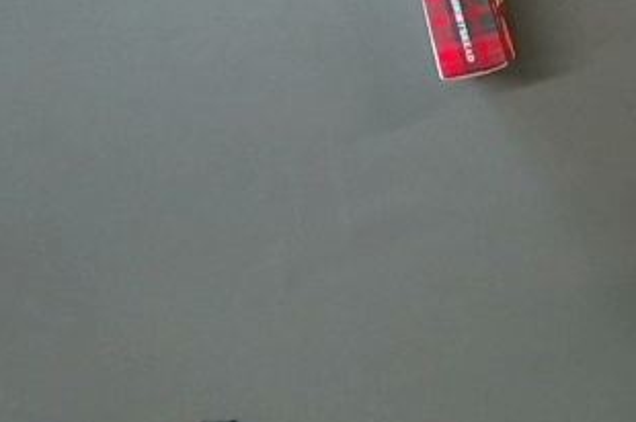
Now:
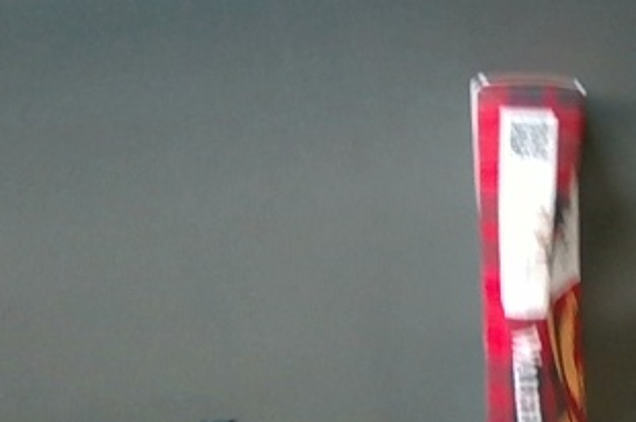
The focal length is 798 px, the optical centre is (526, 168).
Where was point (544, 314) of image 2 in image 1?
out of view
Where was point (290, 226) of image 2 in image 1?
out of view
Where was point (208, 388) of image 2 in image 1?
[234, 15]
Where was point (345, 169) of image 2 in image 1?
out of view
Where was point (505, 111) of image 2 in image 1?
out of view
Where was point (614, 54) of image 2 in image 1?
out of view
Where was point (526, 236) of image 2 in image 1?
out of view
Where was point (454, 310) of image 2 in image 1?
out of view
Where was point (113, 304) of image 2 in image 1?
out of view
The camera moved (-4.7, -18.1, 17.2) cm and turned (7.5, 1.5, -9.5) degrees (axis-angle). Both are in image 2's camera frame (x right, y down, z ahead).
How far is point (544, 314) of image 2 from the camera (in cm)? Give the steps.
Match in image 1: out of view, so can't triangulate
Depth ≈ 29.2 cm
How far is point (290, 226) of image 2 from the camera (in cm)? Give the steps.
Match in image 1: out of view, so can't triangulate
Depth ≈ 39.9 cm
